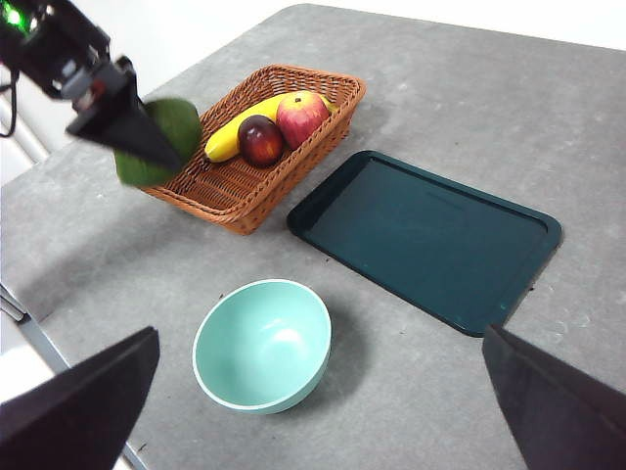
Prompt: Would tapping the dark green tray at pixel [446, 245] from the left move it closer to the middle of the image?
Response: No.

Prompt: Suppose the dark green tray at pixel [446, 245] gets nudged to the right in the picture; would it end up more centred?
Response: No.

